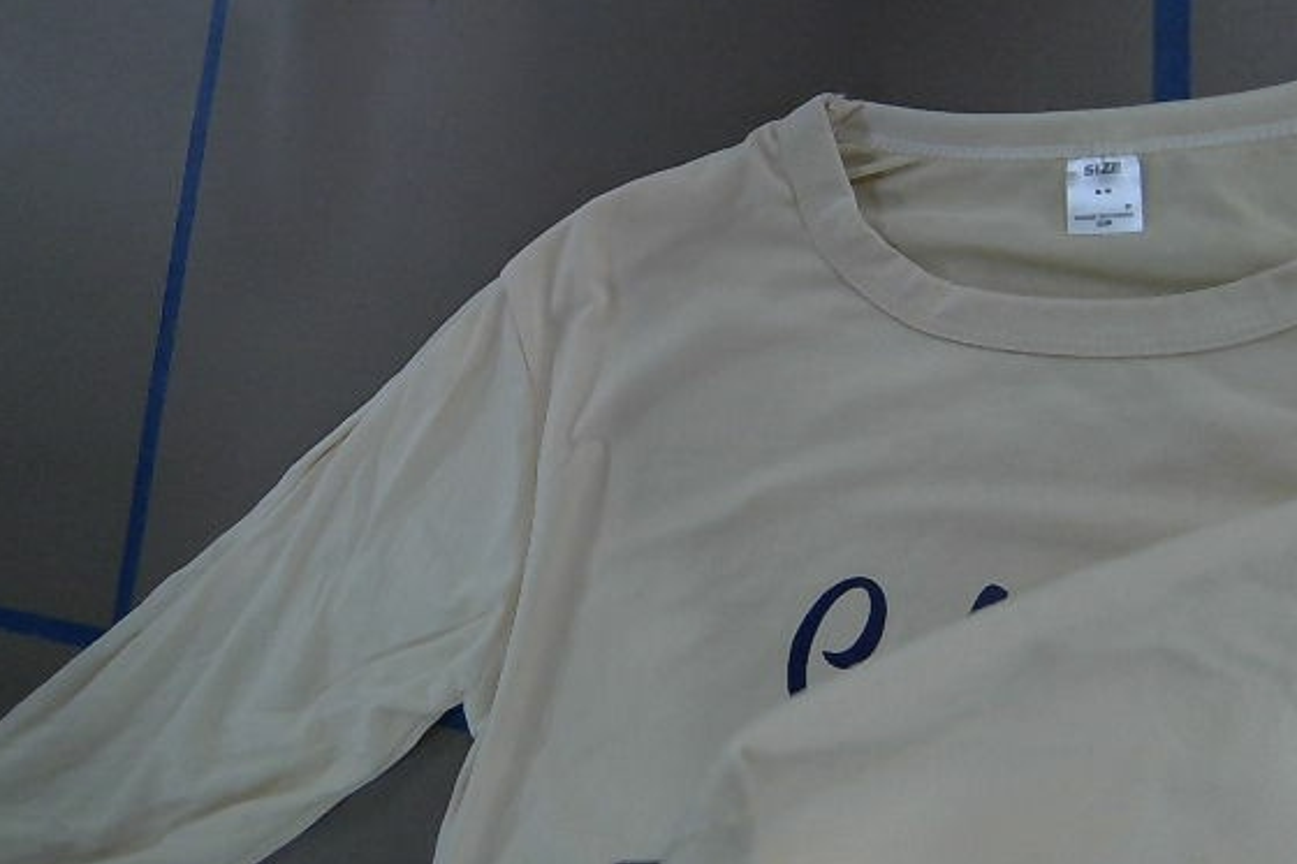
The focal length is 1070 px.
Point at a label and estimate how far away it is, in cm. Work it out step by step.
Position in the image: (1108, 202)
Endpoints: (1104, 156), (1104, 232)
Size in pixels = 232 − 156 = 76 px
Physical size ≈ 2.4 cm
Depth = focal length × physical size ÷ size in pixels = 1070 × 2.4 ÷ 76 = 33.8 cm
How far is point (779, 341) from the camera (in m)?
0.364
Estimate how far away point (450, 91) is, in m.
0.441
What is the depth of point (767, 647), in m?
0.346
